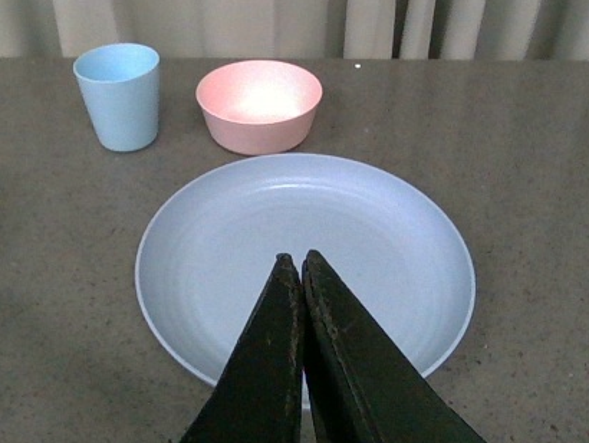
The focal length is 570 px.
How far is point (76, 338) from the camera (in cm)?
36.9
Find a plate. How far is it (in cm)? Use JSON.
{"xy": [211, 243], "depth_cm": 42.8}
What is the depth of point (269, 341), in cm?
7.5
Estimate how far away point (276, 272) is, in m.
0.092
